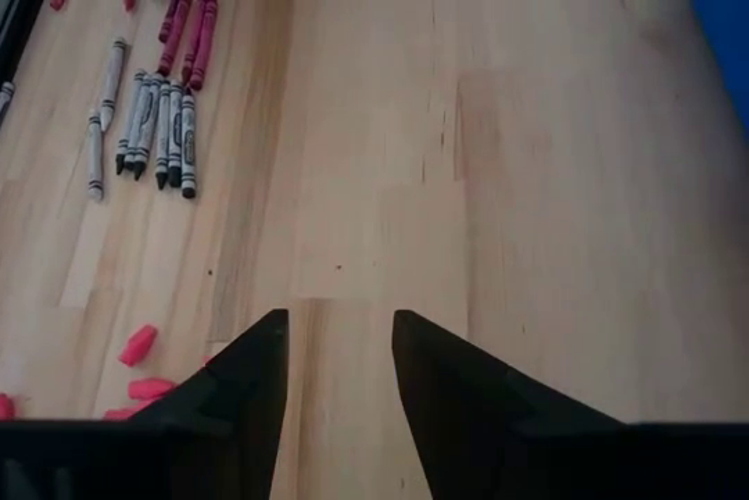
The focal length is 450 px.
L/R of the grey paper-wrapped crayon near x=7, y=90 w.r.t. gripper: left
required lateral move for the magenta crayon near x=204, y=49: left
gripper advance to level with the grey paper-wrapped crayon near x=7, y=90: 322 millimeters
